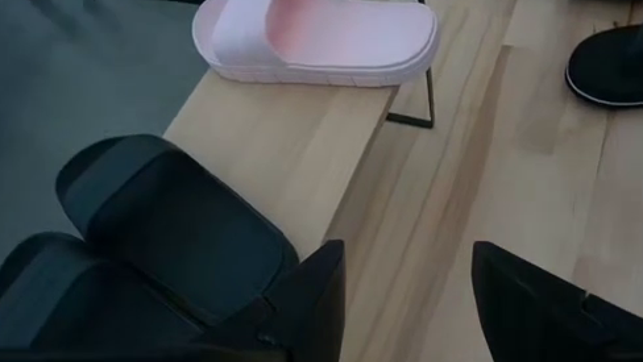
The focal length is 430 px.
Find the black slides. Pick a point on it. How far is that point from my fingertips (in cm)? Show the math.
Where the fingertips would meet: at (410, 264), depth ≈ 11.0 cm
Black slides: at (171, 231), depth ≈ 30.3 cm
Forward = object depth − fingertip depth = 30.3 − 11.0 = 19.3 cm
Right of the fingertips ≈ -15.2 cm
Down from the fingertips ≈ 1.0 cm
Distance = √(forward² + right² + down²) = √(19.3² + (-15.2)² + 1.0²) = 24.6 cm
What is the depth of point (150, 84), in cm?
197.3
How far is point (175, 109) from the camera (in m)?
1.858
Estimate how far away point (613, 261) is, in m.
0.400
